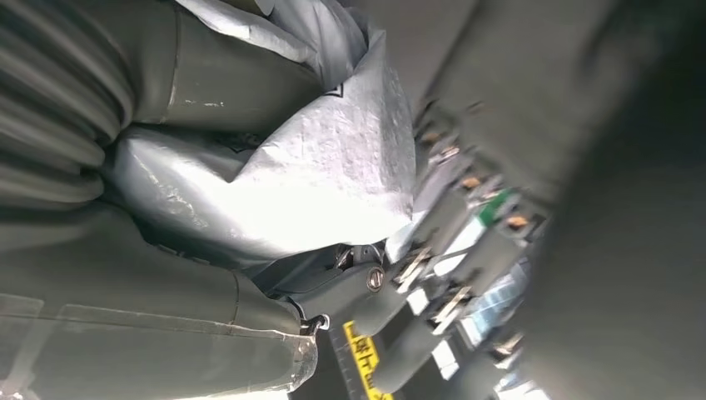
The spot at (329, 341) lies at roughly thirty-two centimetres from the camera.
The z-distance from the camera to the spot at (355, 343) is thirty-two centimetres.
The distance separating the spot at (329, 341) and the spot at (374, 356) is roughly four centimetres.
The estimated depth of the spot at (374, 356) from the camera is thirty-two centimetres.
